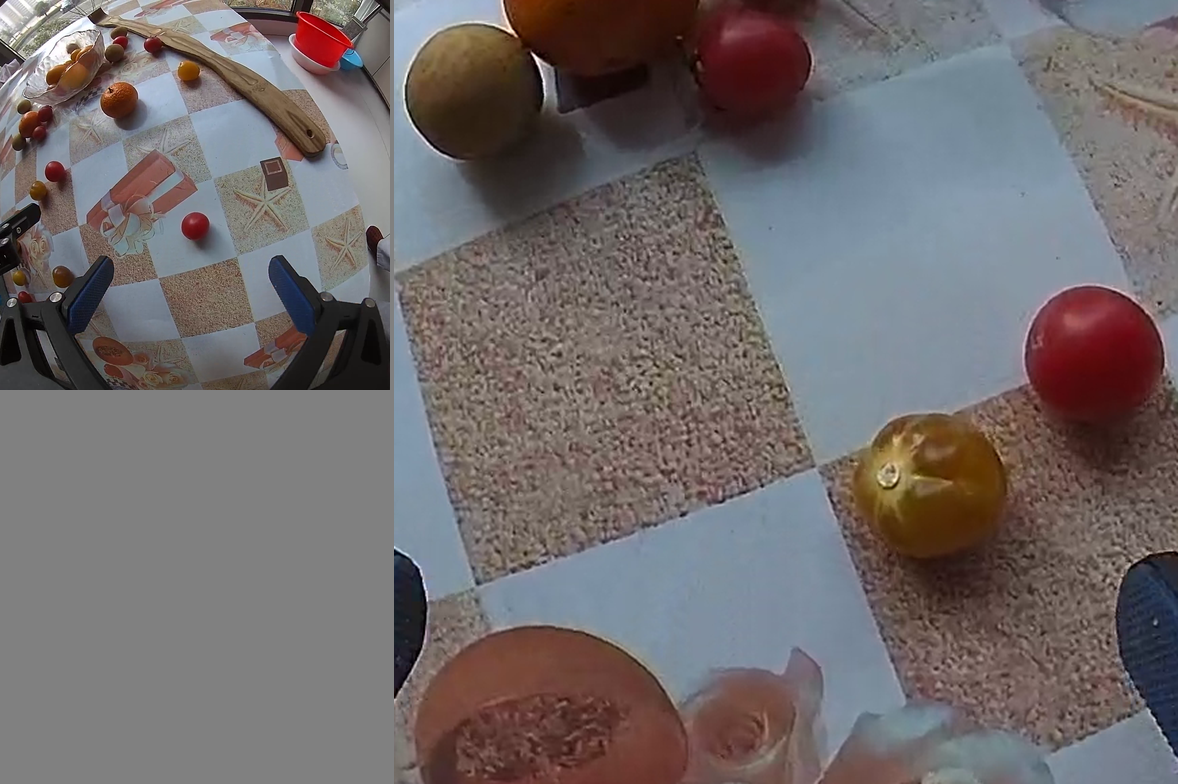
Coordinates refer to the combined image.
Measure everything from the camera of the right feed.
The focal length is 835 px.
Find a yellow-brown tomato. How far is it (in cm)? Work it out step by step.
Location: (931, 483)
Edge pixels: (883, 428), (983, 545)
Size in pixels = sqrt((983 - 883)^2 + (545 - 428)^2) = 154 px
Real size: about 2.4 cm
Depth = focal length * real size / size in pixels = 835 * 2.4 / 154 = 13.0 cm
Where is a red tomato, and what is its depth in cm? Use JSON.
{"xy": [1093, 355], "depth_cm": 12.5}
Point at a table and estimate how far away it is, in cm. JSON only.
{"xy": [895, 203], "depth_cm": 15.1}
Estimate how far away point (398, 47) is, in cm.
16.9
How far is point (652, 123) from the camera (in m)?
0.159
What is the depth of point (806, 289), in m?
0.149
